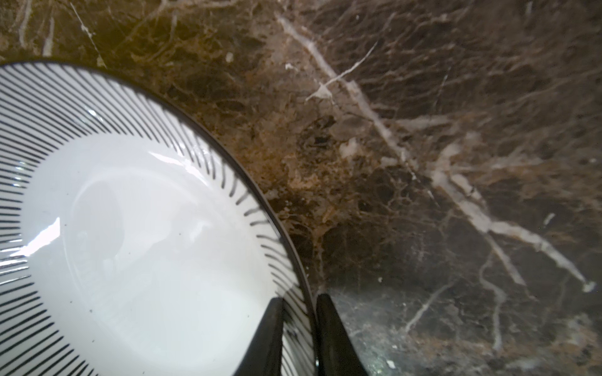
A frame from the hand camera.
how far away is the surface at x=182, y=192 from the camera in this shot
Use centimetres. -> I'd say 10.7 centimetres.
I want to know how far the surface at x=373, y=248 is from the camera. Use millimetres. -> Its depth is about 105 millimetres.
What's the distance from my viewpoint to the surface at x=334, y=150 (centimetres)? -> Close to 9.8 centimetres.
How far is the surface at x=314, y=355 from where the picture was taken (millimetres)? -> It's 77 millimetres away.
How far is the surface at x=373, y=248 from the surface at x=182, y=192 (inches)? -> roughly 3.9 inches
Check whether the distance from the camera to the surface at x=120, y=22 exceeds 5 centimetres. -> yes
